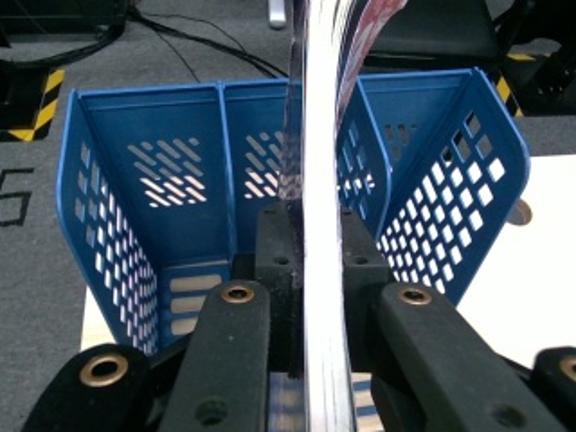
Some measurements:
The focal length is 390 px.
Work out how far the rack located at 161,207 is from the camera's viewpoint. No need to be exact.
34 cm
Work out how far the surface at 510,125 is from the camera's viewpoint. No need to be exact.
23 cm
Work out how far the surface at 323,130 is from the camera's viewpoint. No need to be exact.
8 cm
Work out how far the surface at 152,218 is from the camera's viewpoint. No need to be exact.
35 cm
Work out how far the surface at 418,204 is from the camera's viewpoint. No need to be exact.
35 cm
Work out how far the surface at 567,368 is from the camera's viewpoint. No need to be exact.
6 cm
